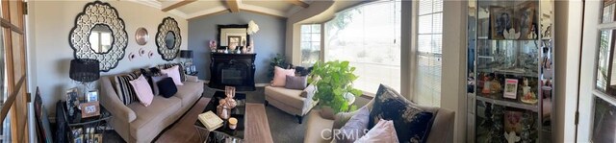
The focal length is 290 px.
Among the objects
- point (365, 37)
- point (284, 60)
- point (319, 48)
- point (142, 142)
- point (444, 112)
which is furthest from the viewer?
point (284, 60)

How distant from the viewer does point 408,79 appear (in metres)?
2.88

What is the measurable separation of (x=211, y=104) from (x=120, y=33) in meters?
1.71

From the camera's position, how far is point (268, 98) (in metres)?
4.58

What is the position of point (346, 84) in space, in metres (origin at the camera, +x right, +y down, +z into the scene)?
(0.35, 0.12, 2.57)

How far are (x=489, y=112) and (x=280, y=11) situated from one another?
4525mm

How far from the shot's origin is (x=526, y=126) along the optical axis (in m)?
1.62

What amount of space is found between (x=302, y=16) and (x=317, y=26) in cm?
45

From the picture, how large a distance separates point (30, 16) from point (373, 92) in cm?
324

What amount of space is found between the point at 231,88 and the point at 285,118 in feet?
4.06

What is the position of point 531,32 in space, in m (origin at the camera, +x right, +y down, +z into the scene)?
(1.18, -0.21, 1.53)

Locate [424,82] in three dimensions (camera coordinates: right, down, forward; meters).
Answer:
(1.07, 0.10, 2.65)

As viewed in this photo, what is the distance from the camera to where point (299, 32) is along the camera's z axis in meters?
5.23

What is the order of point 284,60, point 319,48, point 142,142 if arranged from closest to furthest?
point 142,142 → point 319,48 → point 284,60

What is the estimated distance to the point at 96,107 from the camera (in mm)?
2664

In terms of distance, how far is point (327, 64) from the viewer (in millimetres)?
2553

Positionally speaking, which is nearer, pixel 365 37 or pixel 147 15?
pixel 365 37

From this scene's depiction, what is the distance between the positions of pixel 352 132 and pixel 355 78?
2.98 feet

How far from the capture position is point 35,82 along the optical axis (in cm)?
222

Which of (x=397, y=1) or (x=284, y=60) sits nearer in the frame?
(x=397, y=1)

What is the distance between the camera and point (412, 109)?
1650 millimetres

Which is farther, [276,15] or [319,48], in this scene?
[276,15]

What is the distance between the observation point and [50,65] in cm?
290
